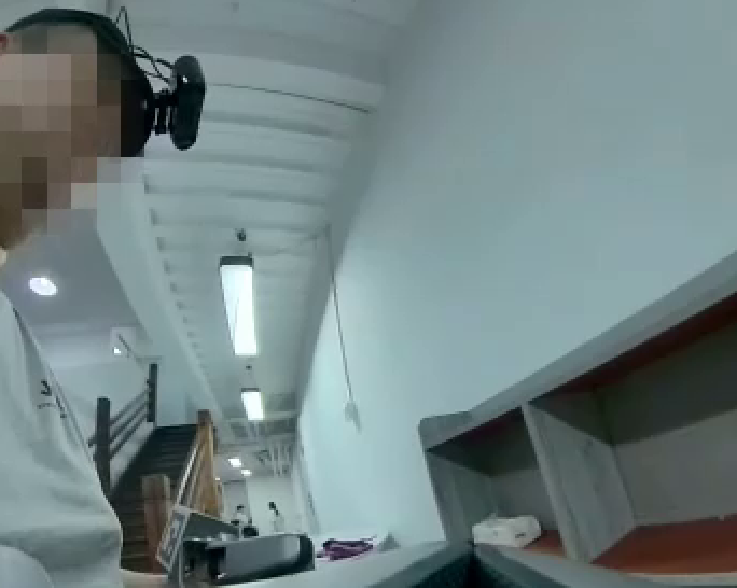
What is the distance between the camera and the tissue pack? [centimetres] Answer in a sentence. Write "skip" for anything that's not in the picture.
Looking through the camera, the tissue pack is about 37.2 cm away.

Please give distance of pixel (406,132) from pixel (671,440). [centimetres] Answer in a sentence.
Taking depth into account, pixel (406,132) and pixel (671,440) are 114.7 cm apart.

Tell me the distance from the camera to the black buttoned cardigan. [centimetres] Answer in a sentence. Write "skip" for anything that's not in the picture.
skip

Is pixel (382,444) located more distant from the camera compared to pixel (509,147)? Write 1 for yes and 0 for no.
1

